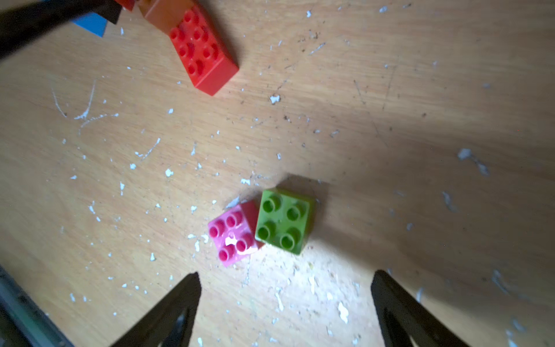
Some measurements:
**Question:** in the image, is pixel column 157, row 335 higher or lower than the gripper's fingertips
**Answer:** Pixel column 157, row 335 is lower in the image.

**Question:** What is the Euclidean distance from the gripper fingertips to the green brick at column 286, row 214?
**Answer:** The separation between the fingertips and the green brick at column 286, row 214 measures 34 mm.

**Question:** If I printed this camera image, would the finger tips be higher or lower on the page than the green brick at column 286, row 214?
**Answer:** In the camera image, the finger tips appear lower than the green brick at column 286, row 214.

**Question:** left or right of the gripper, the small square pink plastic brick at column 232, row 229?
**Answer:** From the hand's current position, the small square pink plastic brick at column 232, row 229 is to the left.

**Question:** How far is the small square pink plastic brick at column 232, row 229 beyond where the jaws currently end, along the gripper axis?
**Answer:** The gripper's remaining advance to be level with the small square pink plastic brick at column 232, row 229 is 41 mm.

